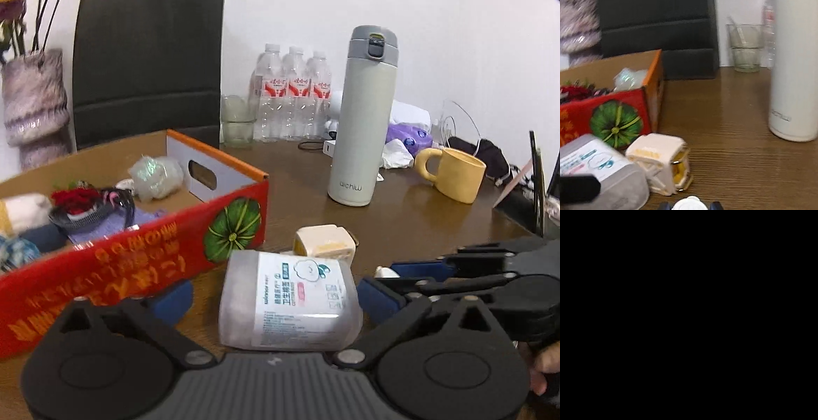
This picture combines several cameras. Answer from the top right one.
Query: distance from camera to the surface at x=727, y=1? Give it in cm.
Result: 52.4 cm
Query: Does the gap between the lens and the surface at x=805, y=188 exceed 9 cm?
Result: Yes
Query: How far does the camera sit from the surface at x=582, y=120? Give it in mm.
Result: 236 mm
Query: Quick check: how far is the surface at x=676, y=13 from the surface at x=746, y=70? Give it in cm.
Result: 19.3 cm
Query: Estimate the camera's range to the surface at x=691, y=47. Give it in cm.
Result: 47.1 cm
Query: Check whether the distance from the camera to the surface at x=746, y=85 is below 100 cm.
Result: Yes
